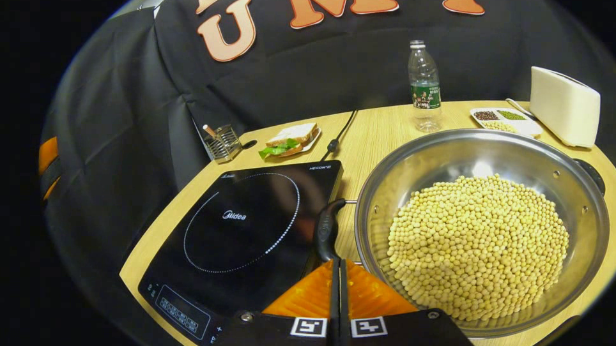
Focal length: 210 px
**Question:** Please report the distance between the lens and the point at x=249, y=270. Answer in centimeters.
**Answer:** 18.3 cm

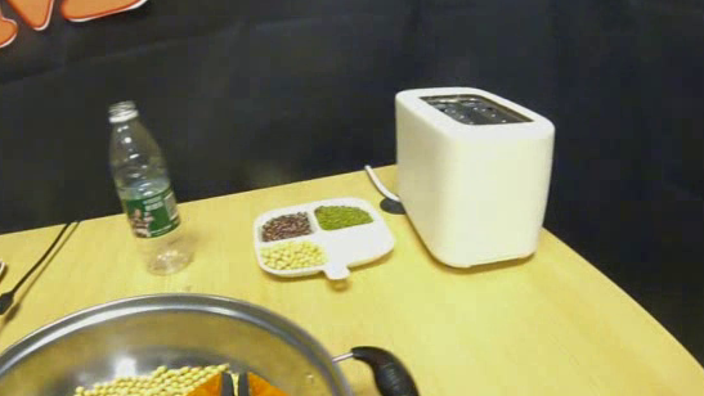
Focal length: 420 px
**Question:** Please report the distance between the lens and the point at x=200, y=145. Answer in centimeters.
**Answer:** 66.6 cm

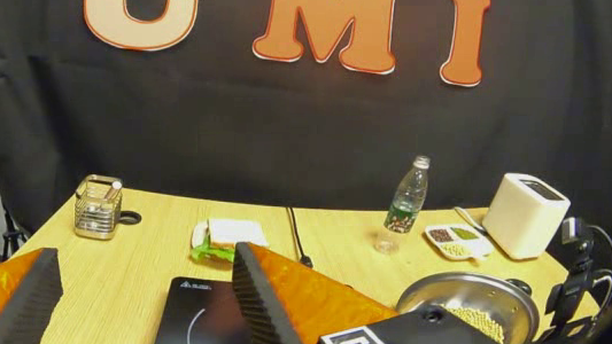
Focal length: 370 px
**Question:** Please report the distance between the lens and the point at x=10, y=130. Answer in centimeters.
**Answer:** 67.9 cm

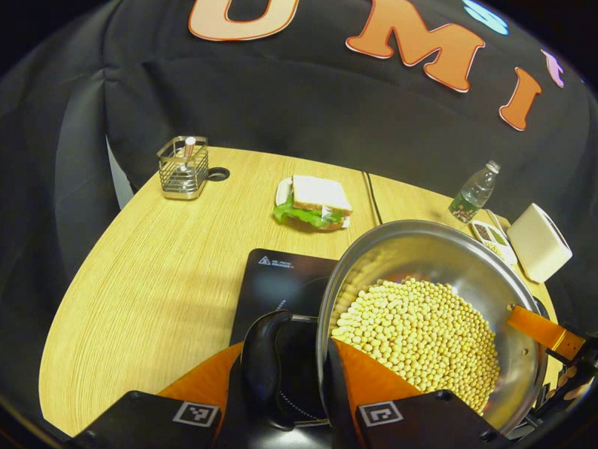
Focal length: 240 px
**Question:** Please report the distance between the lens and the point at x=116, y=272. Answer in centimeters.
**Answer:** 24.2 cm

